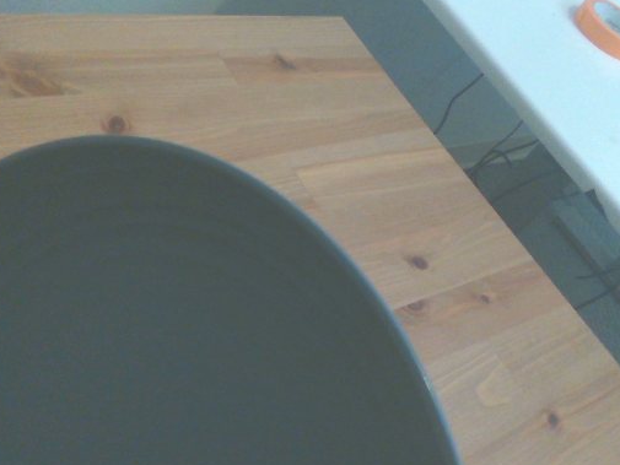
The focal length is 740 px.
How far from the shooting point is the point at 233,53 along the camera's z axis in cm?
64.8

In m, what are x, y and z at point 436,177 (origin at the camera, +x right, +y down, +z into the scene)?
(0.113, -0.050, 0.664)

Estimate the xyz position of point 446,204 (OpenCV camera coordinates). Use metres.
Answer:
(0.118, -0.025, 0.644)

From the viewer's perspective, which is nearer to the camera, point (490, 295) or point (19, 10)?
point (490, 295)

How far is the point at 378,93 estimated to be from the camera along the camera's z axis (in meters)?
0.712

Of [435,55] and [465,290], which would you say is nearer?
[465,290]

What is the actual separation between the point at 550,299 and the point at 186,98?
1.116 feet

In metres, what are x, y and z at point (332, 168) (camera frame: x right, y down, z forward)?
(0.018, -0.052, 0.604)

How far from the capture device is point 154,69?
1.918 feet

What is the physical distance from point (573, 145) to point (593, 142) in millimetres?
37

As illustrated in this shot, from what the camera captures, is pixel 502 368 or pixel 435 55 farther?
pixel 435 55

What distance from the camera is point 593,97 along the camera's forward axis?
89.4cm

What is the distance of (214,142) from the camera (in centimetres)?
56.1

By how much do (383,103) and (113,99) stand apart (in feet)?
0.883

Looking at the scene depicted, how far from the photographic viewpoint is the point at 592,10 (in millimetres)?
1018

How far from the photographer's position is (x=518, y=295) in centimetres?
60.8

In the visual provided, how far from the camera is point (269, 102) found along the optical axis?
62.5 cm

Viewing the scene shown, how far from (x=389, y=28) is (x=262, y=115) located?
2.884ft

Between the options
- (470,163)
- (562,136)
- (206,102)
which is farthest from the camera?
(470,163)

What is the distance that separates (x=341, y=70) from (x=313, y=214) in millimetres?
207

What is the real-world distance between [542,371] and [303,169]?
0.780 ft

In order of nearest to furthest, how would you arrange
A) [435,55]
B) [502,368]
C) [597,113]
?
[502,368] < [597,113] < [435,55]

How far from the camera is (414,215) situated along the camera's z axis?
61.4 cm
